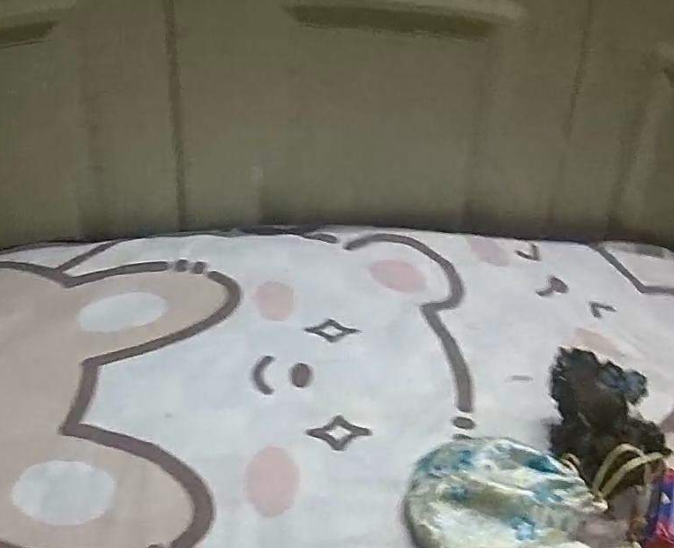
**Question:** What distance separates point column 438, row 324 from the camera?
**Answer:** Roughly 0.49 metres.

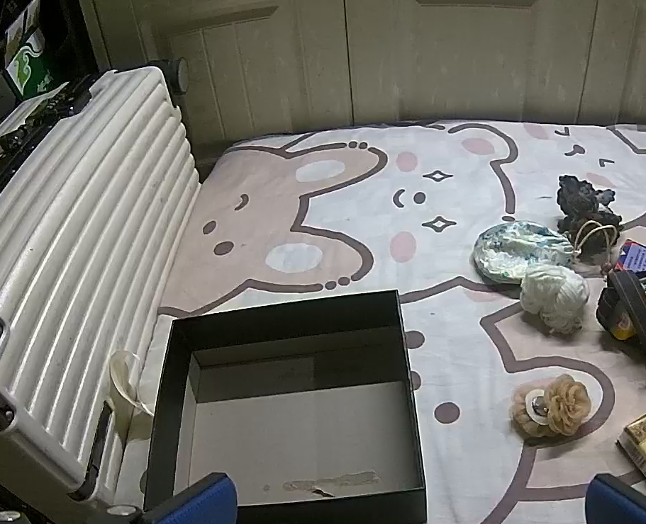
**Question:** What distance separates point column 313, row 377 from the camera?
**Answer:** Roughly 0.46 metres.

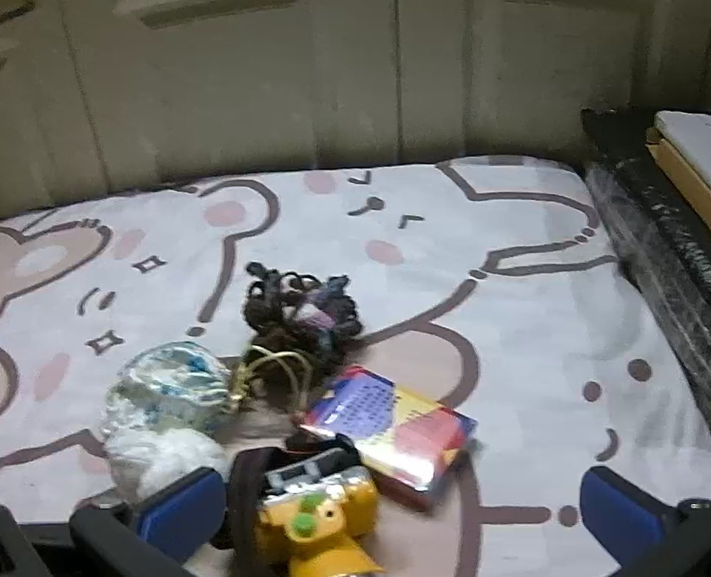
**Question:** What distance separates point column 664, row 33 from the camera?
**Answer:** Roughly 0.48 metres.

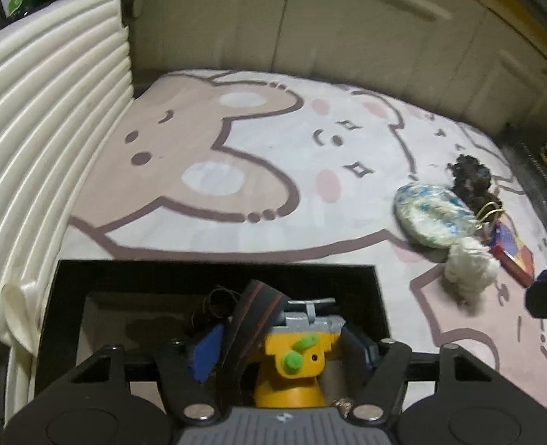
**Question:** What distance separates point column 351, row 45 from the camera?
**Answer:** Roughly 0.43 metres.

